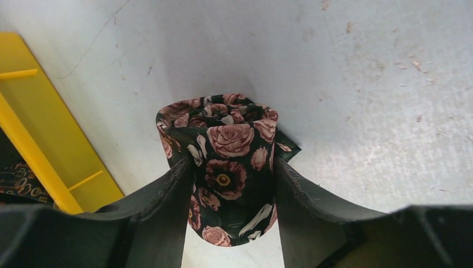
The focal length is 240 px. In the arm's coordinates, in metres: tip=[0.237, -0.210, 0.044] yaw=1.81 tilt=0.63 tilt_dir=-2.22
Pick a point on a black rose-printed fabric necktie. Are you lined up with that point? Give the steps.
Black rose-printed fabric necktie: pixel (217, 128)
Spot straight below the gripper: (234, 163)
Gap right in the picture ≈ 0.003 m
Gap up in the picture ≈ 0.032 m
Picture right, in the arm's axes = (cos(yaw), sin(yaw)) = (cos(1.81), sin(1.81)) = (-0.237, 0.972)
Picture up, in the arm's axes = (-sin(yaw), cos(yaw)) = (-0.972, -0.237)
Move = gap right * picture right + gap up * picture up = 0.003 * (-0.237, 0.972) + 0.032 * (-0.972, -0.237) = (-0.032, -0.005) m
Target = tip + move = (0.237, -0.210) + (-0.032, -0.005) = (0.205, -0.215) m
Length of the move = sqrt((-0.032)^2 + (-0.005)^2) = 0.032 m
Lined up (within 0.02 m)? 0.032 >= 0.02, so no
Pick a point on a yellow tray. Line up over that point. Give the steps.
Yellow tray: pixel (38, 125)
Spot straight below the gripper: (234, 163)
Gap right in the picture ≈ -0.214 m
Gap up in the picture ≈ -0.009 m (measured in the arm's xy plane; from this camera angle, the point appears above the landing spot)
Picture right, in the arm's axes = (cos(yaw), sin(yaw)) = (cos(1.81), sin(1.81)) = (-0.237, 0.972)
Picture up, in the arm's axes = (-sin(yaw), cos(yaw)) = (-0.972, -0.237)
Move = gap right * picture right + gap up * picture up = -0.214 * (-0.237, 0.972) + (-0.009) * (-0.972, -0.237) = (0.059, -0.206) m
Target = tip + move = (0.237, -0.210) + (0.059, -0.206) = (0.296, -0.416) m
Length of the move = sqrt(0.059^2 + (-0.206)^2) = 0.214 m
Lined up before moving (within 0.02 m)? 0.214 >= 0.02, so no
